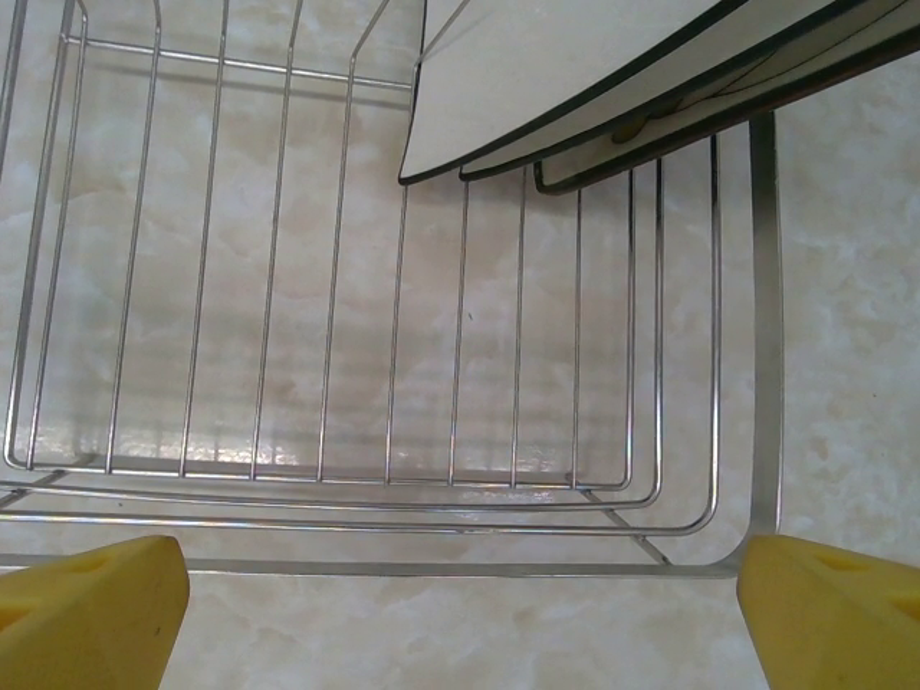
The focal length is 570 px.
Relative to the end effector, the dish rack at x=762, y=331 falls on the right.
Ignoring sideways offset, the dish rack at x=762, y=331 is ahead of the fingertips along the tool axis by 121 millimetres.
